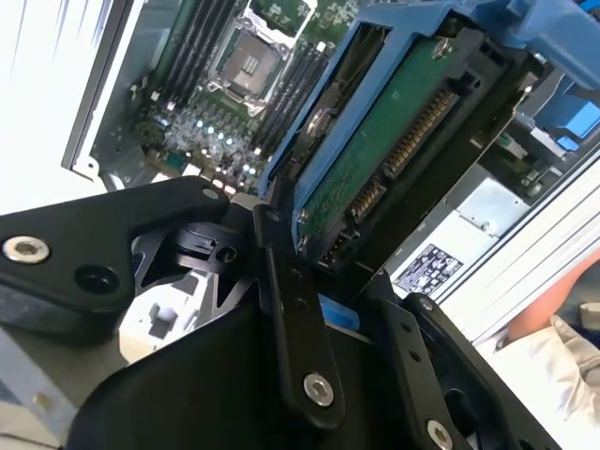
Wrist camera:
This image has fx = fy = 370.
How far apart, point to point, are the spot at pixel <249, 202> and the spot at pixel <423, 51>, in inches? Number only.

3

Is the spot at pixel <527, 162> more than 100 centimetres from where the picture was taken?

no

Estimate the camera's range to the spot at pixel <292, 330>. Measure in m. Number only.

0.08

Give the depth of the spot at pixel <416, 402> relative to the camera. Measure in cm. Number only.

7

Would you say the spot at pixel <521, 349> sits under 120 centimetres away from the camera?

yes

